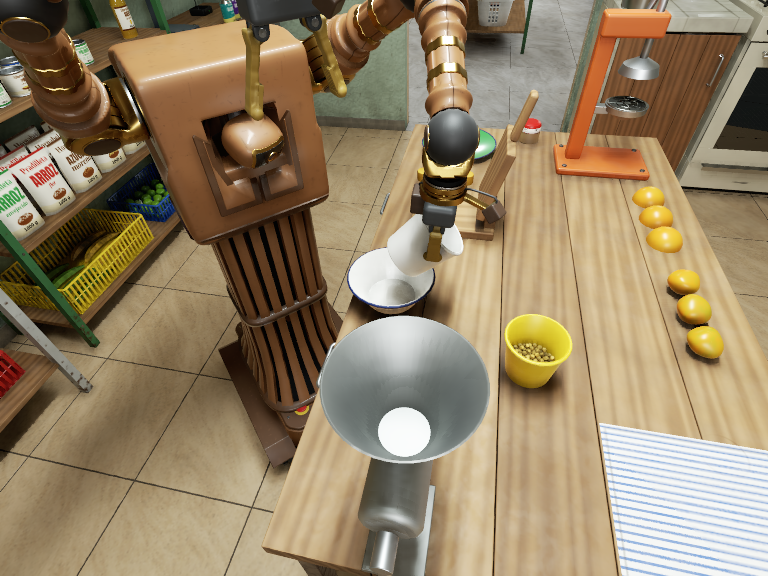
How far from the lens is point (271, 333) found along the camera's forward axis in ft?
4.04

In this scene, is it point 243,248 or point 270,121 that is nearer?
point 270,121

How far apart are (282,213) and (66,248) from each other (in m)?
1.71

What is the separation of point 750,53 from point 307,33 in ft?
7.96

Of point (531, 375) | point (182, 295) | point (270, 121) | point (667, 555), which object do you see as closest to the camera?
point (667, 555)

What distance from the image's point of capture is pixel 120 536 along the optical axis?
130.1cm

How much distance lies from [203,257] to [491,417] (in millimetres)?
1921

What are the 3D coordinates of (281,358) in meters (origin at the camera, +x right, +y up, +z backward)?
(-0.310, -0.213, -1.300)

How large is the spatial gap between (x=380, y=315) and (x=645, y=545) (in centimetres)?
53.6

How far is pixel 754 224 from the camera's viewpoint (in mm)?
2244

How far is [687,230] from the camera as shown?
3.310ft

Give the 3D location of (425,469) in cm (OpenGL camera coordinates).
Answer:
(4.2, -18.4, -43.6)

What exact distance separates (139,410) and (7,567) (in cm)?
53.4

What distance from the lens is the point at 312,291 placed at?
1.22m

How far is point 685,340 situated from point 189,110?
0.98 meters

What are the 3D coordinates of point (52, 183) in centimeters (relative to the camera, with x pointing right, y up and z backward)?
(-122.3, 38.6, -158.5)

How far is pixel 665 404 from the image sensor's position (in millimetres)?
697

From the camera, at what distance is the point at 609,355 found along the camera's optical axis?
0.77m

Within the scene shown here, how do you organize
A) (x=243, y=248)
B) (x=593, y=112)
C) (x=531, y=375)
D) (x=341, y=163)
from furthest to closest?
(x=341, y=163) > (x=593, y=112) > (x=243, y=248) > (x=531, y=375)

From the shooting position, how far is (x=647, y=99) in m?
2.17

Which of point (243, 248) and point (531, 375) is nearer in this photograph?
point (531, 375)

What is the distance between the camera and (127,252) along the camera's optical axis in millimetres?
2039

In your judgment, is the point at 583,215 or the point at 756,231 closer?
the point at 583,215
